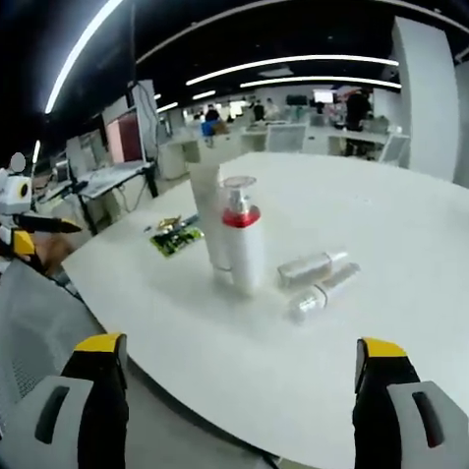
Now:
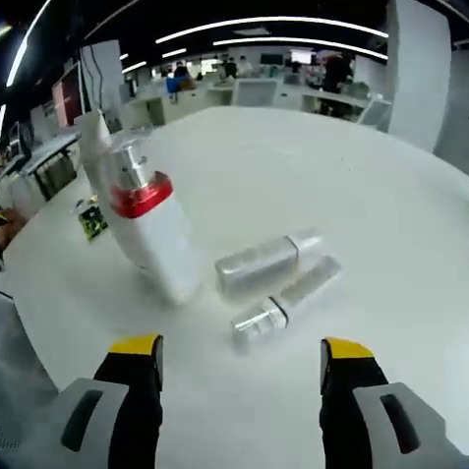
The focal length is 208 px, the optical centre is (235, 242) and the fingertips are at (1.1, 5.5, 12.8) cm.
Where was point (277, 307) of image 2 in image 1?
[321, 292]
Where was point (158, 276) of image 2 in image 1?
[244, 274]
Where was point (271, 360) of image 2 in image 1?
[313, 330]
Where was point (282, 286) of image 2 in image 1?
[320, 281]
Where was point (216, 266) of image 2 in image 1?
[278, 270]
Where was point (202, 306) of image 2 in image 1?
[266, 296]
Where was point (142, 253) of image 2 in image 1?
[237, 259]
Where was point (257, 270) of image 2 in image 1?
[304, 271]
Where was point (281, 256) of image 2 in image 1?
[320, 263]
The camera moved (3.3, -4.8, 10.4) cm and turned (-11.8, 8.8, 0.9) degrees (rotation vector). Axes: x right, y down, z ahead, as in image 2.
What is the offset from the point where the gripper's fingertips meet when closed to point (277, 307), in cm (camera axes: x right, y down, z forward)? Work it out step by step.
Match in image 1: (321, 292)
Lens distortion: small
Without the rotation = (321, 292) rotated by (11.8, -8.8, -0.9) degrees = (284, 246)
Parallax in y = 246 − 307 = -61 px
Pixels from centre = 246 − 242 = 4 px
Depth = (focal length × move down − pixels from centre × move ahead) ÷ parallax = (208 × (-4.8) − 4 × 10.4) ÷ (-61) = (-998.4 − 41.6) ÷ (-61) = -1040 ÷ (-61) = 17.0 cm
Right of the camera ≈ 3.6 cm
Down from the camera ≈ 5.5 cm
Offset = (right, down, depth) − fingertips = (3.6, 5.5, 17.0) − (1.1, 5.5, 12.8) = (2.5, 0.0, 4.2) cm
Between the fingers? no
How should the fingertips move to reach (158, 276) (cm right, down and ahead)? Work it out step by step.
Match in image 1: (244, 274)
Lens distortion: too large to triangulate
Depth by eye ≈ 15.8 cm
Right of the camera ≈ -6.2 cm
Down from the camera ≈ 2.7 cm
Offset = (right, down, depth) − fingertips = (-6.2, 2.7, 15.8) − (1.1, 5.5, 12.8) = (-7.3, -2.8, 3.0) cm
Between the fingers? no
